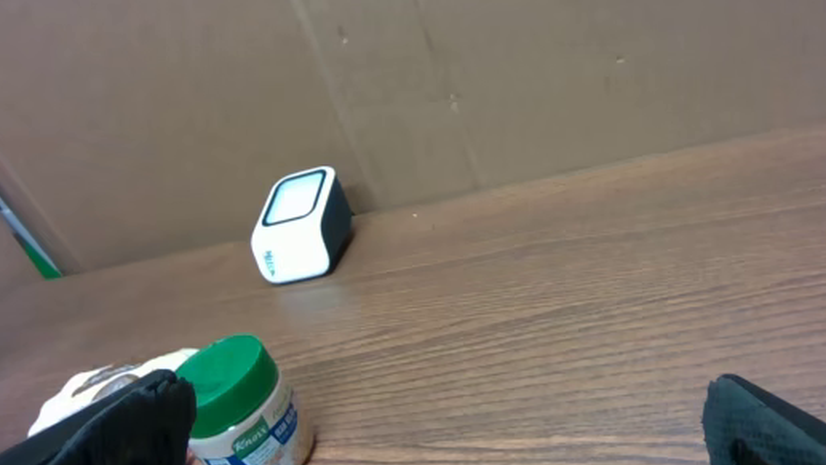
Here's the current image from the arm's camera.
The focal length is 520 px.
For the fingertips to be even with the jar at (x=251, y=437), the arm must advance 150mm.
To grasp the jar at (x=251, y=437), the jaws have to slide left.
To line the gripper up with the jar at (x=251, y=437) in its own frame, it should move 124mm left and 180mm down.
